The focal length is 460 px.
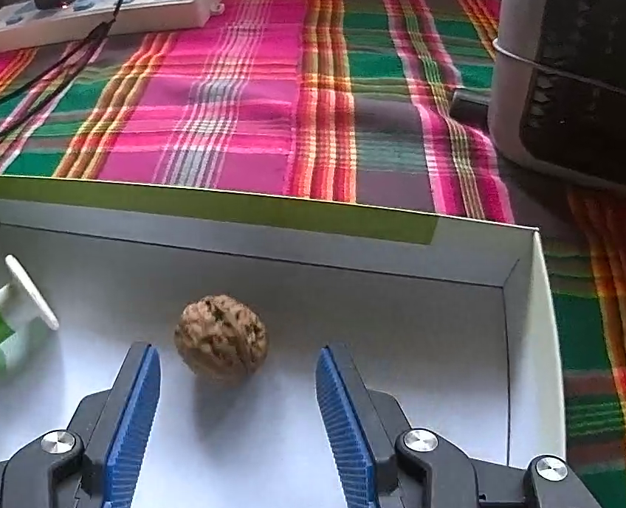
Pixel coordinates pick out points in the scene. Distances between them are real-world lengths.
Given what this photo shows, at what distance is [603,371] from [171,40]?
1.122ft

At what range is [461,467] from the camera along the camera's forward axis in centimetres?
7.5

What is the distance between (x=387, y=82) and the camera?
0.880 feet

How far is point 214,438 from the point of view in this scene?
0.447 ft

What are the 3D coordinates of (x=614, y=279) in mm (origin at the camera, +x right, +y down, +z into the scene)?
(142, 12, 178)

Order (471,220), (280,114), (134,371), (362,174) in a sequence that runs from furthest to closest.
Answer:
(280,114) → (362,174) → (471,220) → (134,371)

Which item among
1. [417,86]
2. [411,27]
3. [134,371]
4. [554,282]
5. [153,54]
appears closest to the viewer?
[134,371]

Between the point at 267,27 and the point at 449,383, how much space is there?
28.7 cm

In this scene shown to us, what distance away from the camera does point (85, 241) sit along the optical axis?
0.600 ft

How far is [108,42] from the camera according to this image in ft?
1.029

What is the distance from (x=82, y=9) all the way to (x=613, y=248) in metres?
0.421

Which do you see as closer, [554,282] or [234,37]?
[554,282]

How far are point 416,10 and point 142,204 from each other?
1.018 feet

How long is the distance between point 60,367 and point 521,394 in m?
0.164

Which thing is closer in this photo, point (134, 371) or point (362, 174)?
point (134, 371)

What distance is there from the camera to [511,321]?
0.520 feet

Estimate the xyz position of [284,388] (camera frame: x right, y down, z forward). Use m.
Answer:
(-0.009, 0.045, 0.147)

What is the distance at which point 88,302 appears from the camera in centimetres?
16.5

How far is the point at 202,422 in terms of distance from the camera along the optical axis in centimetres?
13.9

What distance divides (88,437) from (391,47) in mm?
308

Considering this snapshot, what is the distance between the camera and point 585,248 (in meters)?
0.188

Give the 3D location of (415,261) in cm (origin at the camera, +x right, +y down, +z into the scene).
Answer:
(3.8, 0.3, 16.6)

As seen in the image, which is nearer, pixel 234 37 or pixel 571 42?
pixel 571 42
